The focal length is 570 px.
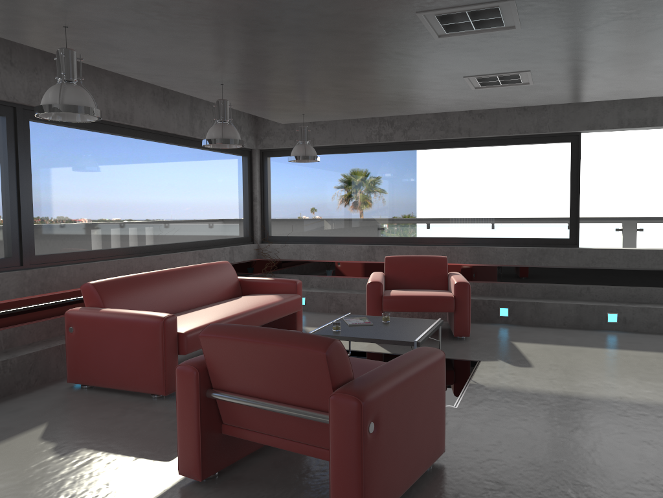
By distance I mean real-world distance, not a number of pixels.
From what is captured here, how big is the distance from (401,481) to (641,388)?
2.87 m

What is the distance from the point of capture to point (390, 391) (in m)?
2.71

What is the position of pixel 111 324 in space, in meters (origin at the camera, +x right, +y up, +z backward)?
(-1.78, -0.61, -4.64)

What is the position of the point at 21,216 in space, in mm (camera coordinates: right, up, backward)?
(-2812, 297, -5212)

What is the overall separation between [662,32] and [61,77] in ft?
12.8

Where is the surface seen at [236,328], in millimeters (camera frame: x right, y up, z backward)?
(-484, -405, -2933)

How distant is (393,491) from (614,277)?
18.5ft

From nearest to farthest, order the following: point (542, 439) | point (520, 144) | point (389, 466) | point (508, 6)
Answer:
1. point (389, 466)
2. point (508, 6)
3. point (542, 439)
4. point (520, 144)

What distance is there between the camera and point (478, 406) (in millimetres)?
4317

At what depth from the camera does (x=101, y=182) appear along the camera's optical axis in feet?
20.4

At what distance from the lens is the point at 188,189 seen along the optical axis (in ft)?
25.2

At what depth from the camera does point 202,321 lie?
5.02 m

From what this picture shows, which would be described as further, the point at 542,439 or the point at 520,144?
the point at 520,144

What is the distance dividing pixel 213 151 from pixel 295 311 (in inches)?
118

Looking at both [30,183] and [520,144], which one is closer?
[30,183]

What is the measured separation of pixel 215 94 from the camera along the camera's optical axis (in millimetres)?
5740

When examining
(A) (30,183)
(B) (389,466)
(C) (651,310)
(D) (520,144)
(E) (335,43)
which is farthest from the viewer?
(D) (520,144)

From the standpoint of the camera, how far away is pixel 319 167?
29.1 feet

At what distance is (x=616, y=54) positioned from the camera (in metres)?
4.38

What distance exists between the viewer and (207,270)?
6.46 meters

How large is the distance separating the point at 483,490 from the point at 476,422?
99 centimetres

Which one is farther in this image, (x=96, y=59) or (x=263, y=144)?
(x=263, y=144)

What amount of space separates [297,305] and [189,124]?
2802mm
